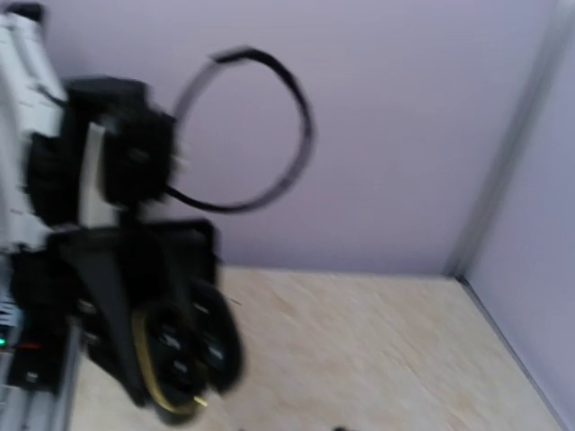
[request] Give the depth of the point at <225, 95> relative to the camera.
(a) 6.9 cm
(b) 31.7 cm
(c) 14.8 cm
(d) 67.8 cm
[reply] (d) 67.8 cm
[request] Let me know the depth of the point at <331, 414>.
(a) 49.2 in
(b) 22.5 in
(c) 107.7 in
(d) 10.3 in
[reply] (b) 22.5 in
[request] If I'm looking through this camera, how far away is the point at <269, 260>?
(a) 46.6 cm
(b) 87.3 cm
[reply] (b) 87.3 cm
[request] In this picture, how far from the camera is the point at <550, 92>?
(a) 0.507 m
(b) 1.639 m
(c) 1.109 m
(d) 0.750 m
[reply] (d) 0.750 m
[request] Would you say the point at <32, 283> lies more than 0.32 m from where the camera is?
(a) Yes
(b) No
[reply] (a) Yes
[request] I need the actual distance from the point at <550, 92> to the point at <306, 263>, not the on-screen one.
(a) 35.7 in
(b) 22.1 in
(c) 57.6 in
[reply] (b) 22.1 in
